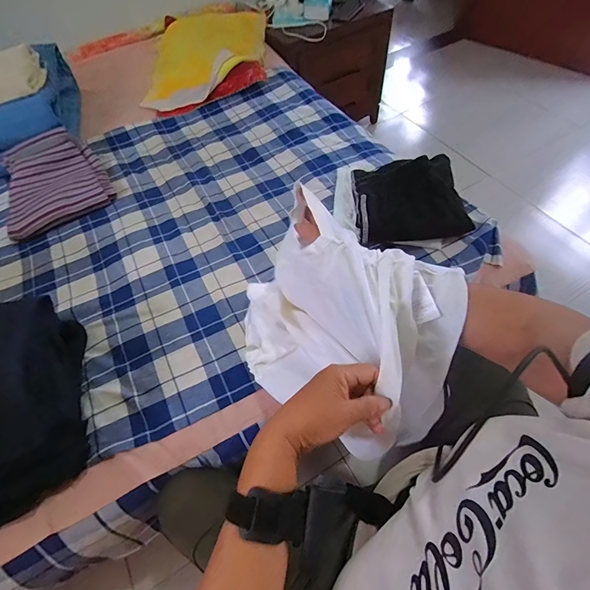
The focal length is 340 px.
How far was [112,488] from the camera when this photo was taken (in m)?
0.528

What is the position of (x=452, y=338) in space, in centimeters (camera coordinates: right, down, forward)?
(18.3, 5.1, 39.7)

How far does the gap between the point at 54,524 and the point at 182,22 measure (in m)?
1.440

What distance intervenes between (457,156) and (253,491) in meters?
1.556

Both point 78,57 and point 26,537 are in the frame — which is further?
point 78,57

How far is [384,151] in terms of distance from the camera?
0.891 meters

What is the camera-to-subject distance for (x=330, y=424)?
30.5 cm

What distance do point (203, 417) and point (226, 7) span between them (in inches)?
60.23

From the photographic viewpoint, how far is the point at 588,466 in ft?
0.756

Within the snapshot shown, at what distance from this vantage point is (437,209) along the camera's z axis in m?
0.681

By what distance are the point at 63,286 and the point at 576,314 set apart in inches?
34.27

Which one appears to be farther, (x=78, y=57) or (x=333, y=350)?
(x=78, y=57)

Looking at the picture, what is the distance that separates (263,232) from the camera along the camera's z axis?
2.539 feet

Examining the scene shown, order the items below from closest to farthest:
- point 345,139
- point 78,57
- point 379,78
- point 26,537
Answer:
point 26,537
point 345,139
point 78,57
point 379,78

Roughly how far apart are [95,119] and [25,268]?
62.2 cm

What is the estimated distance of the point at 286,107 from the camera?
3.286 feet

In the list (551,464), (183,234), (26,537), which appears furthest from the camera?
(183,234)

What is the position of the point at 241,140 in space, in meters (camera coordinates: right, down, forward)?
(-0.149, -0.433, 0.956)

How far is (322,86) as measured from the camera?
5.235 feet

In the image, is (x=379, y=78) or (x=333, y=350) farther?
(x=379, y=78)

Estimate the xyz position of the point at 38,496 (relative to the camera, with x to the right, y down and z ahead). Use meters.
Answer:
(-0.379, 0.297, 0.505)

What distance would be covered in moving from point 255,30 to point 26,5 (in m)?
0.759

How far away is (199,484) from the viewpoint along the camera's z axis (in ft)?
1.849
